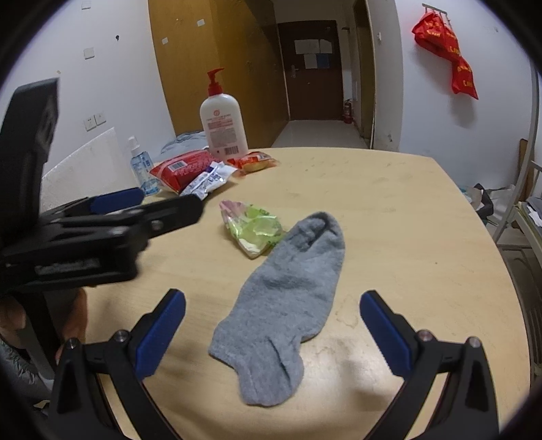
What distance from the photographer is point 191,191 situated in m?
0.308

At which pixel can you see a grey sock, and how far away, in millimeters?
(289, 289), 173 millimeters

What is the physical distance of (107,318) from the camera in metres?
0.163

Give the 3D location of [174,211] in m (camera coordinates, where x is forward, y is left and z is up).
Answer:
(0.107, 0.053, 0.005)

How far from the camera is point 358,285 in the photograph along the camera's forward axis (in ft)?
0.554

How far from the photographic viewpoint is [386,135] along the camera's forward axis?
59.20 inches

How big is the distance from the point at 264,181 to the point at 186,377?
0.291m

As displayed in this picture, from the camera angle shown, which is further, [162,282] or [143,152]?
[143,152]

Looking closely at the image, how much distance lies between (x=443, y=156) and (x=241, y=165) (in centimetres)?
160.9

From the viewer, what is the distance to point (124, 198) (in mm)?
167

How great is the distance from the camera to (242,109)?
1716 millimetres

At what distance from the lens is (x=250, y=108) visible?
1883 millimetres

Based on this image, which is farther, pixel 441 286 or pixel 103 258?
pixel 441 286

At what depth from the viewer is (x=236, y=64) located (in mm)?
1471

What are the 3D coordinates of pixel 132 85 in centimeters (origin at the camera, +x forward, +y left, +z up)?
(107.1, 103.9, 104.1)

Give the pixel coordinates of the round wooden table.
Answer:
(408, 237)

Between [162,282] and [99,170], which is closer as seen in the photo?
[162,282]

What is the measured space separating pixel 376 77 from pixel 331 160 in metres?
1.925

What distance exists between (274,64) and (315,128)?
126.4 cm
